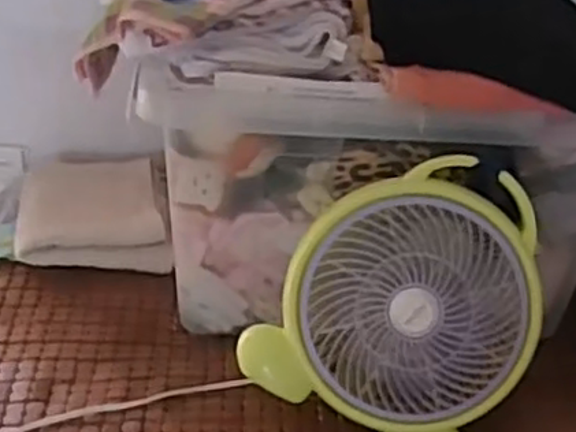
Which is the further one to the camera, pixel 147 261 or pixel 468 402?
pixel 147 261

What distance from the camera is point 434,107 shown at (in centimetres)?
77.2

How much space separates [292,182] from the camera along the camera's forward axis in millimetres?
829

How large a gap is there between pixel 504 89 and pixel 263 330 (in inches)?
11.78

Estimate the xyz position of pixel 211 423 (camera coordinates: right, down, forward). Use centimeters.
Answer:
(-6.8, 18.5, 76.9)

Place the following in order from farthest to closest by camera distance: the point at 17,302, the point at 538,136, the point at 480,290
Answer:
the point at 17,302
the point at 538,136
the point at 480,290

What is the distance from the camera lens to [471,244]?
0.701 metres

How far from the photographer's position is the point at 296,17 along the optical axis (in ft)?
2.565

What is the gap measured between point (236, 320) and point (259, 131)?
0.682 feet

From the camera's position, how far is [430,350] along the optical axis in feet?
2.312

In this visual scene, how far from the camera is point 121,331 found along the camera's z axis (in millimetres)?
892

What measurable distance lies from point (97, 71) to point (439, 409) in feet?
1.504

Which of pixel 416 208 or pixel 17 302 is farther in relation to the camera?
pixel 17 302

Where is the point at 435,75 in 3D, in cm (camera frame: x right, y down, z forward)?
(12.9, -12.2, 75.9)

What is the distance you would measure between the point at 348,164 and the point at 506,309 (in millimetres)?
199

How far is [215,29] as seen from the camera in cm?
77.6

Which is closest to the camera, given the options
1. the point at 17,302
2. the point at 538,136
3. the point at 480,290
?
the point at 480,290

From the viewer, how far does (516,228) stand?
2.309ft

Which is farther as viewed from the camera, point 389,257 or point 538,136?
point 538,136

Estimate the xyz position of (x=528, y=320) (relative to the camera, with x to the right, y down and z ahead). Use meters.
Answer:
(0.198, 0.086, 0.699)

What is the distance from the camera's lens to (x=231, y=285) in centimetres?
87.4

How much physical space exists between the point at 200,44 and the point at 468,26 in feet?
0.882
